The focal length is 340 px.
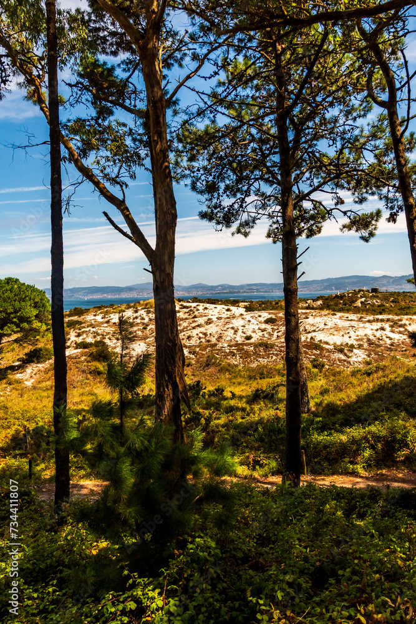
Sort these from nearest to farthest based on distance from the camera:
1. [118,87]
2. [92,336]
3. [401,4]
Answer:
[401,4], [118,87], [92,336]

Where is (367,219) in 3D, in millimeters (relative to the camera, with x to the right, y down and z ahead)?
(4264, -2457, 8992)

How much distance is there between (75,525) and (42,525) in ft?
3.17

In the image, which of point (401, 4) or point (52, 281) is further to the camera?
point (52, 281)

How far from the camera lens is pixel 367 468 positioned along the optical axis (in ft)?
27.0

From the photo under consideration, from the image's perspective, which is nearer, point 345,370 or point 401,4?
point 401,4

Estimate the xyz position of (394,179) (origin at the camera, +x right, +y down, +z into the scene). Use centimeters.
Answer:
(454, -323, 820)

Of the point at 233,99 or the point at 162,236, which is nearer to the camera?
the point at 162,236

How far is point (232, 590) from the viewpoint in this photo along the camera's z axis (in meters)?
3.42

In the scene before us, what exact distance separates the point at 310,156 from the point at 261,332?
51.4 ft

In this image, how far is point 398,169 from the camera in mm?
5598

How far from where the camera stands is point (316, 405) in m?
12.4

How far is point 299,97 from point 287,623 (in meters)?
7.08

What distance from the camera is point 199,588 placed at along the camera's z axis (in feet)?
10.8

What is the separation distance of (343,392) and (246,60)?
1141 centimetres

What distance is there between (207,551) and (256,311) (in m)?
24.8

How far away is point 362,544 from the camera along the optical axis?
12.6 feet

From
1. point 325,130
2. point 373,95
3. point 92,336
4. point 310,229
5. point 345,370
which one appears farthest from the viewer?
point 92,336

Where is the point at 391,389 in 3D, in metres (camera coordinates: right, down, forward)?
(6.75, 2.83, 12.35)

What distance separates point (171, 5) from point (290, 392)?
8160 millimetres

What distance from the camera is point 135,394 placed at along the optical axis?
3.96 metres

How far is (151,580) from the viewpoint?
3.37m

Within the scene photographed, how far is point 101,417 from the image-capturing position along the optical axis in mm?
3719
